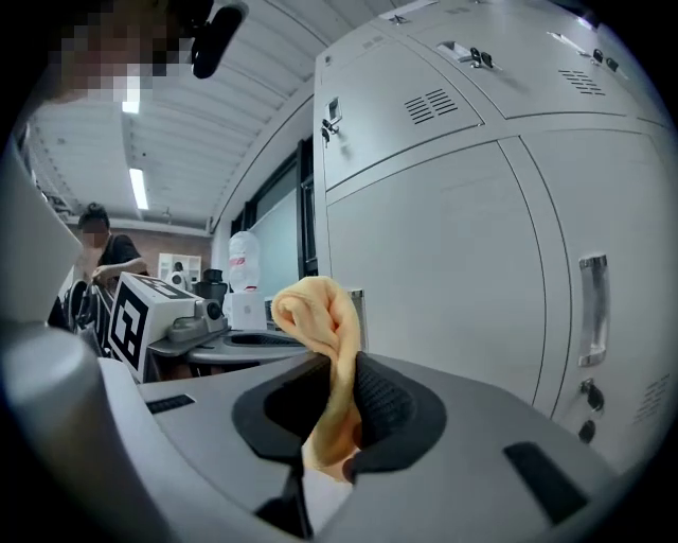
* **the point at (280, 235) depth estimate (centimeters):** 203
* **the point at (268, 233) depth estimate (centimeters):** 227
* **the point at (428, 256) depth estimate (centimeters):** 15
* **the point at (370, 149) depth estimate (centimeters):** 20
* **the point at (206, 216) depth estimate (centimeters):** 347
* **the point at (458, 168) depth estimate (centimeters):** 13
